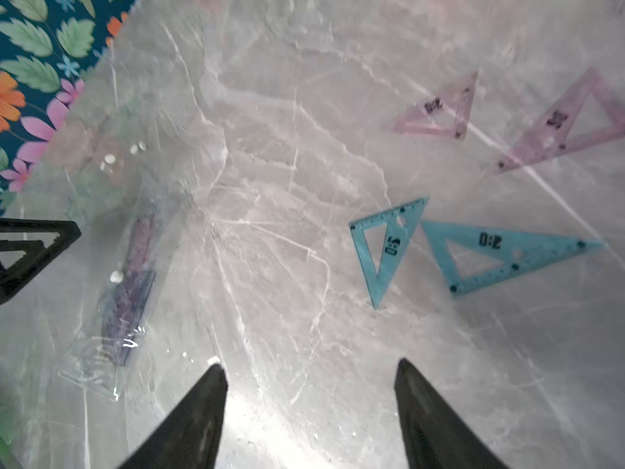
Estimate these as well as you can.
Please identify which of the pouch at (x=128, y=292) and point (x=337, y=441) is nearest the camera. Answer: point (x=337, y=441)
which one is more distant point (x=66, y=456) or point (x=38, y=15) Answer: point (x=38, y=15)
Who's closer to the camera, point (x=92, y=115) or point (x=594, y=246)? Answer: point (x=594, y=246)
Between the pouch at (x=128, y=292) and point (x=337, y=441), what's the distance? Answer: 27.7 centimeters
